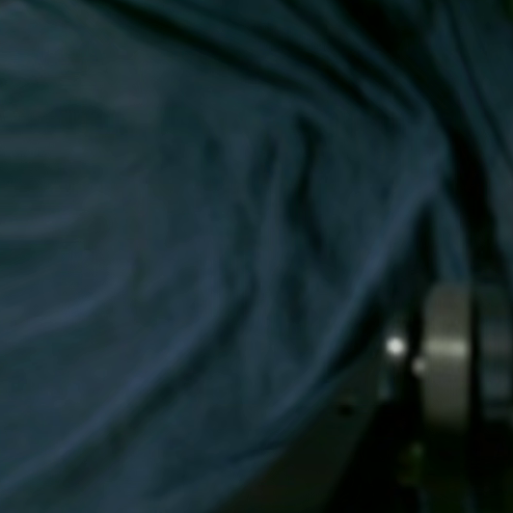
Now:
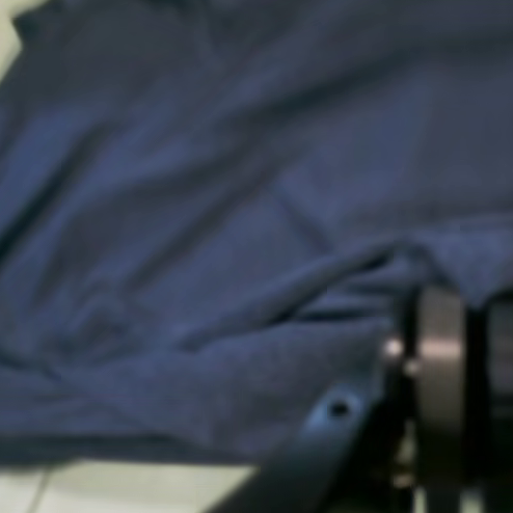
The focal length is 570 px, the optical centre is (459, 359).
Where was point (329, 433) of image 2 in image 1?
on the gripper
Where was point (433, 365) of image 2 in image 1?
moved
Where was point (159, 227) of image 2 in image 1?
out of view
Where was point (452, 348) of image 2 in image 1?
moved
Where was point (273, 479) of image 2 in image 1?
on the gripper
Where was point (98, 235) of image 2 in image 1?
out of view
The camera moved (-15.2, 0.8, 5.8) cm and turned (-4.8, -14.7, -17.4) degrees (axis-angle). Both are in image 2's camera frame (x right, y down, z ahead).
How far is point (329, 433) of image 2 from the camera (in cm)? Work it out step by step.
Same point in image 1: it moves with the camera, so can't triangulate
Depth by eye ≈ 8.0 cm
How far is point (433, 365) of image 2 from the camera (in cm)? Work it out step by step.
Same point in image 1: it moved, so can't triangulate
Depth by eye ≈ 9.3 cm
